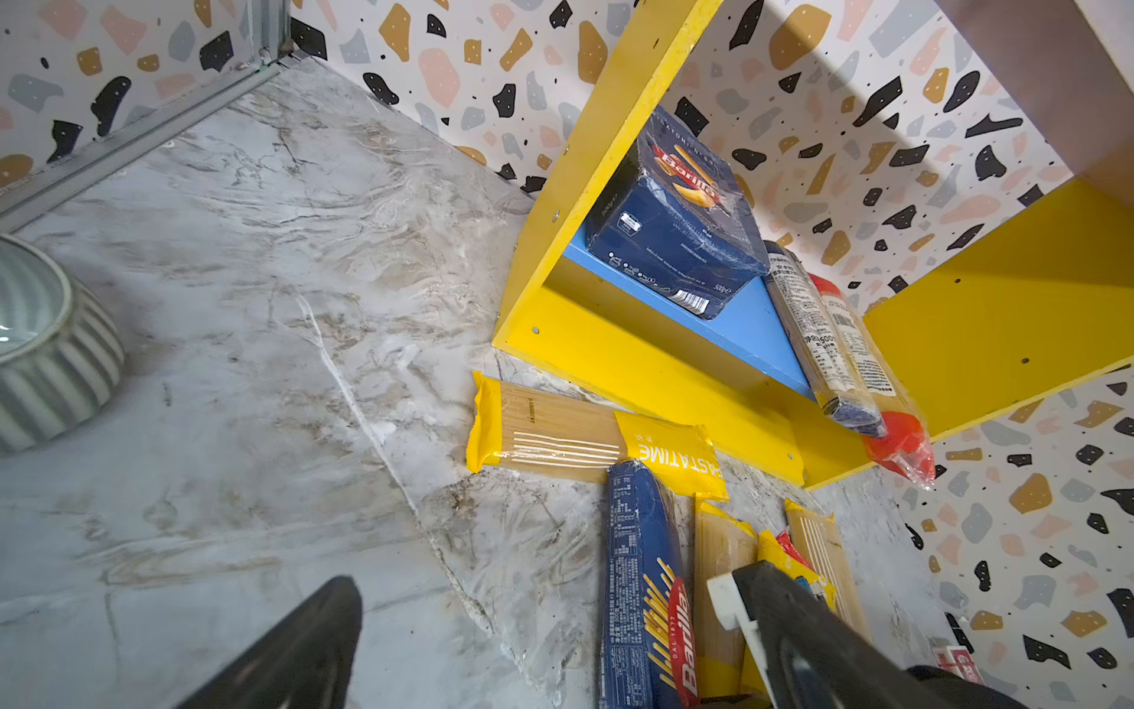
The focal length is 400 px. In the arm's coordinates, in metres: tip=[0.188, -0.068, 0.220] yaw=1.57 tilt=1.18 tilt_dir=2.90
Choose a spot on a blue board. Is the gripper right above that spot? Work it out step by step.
Blue board: at (746, 331)
Going straight down, the gripper lands at: (376, 664)
Offset right in the image: about 0.274 m
Offset up in the image: about 0.266 m
Image right, in the arm's axes = (cos(yaw), sin(yaw)) = (cos(1.57), sin(1.57)) = (0.001, 1.000)
Image up, in the arm's axes = (-sin(yaw), cos(yaw)) = (-1.000, 0.001)
Move = offset right * image right + offset up * image up = 0.274 * (0.001, 1.000) + 0.266 * (-1.000, 0.001) = (-0.266, 0.274) m
Goal = tip + move = (0.188, -0.068) + (-0.266, 0.274) = (-0.078, 0.206) m
Length of the move = sqrt((-0.266)^2 + 0.274^2) = 0.382 m
Lined up (within 0.02 m)? 0.382 >= 0.02, so no
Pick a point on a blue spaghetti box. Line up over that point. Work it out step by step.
Blue spaghetti box: at (671, 225)
Going straight down, the gripper lands at: (376, 664)
Offset right in the image: about 0.112 m
Offset up in the image: about 0.248 m
Image right, in the arm's axes = (cos(yaw), sin(yaw)) = (cos(1.57), sin(1.57)) = (0.001, 1.000)
Image up, in the arm's axes = (-sin(yaw), cos(yaw)) = (-1.000, 0.001)
Move = offset right * image right + offset up * image up = 0.112 * (0.001, 1.000) + 0.248 * (-1.000, 0.001) = (-0.248, 0.112) m
Goal = tip + move = (0.188, -0.068) + (-0.248, 0.112) = (-0.060, 0.044) m
Length of the move = sqrt((-0.248)^2 + 0.112^2) = 0.272 m
Lined up before moving (within 0.02 m)? 0.272 >= 0.02, so no
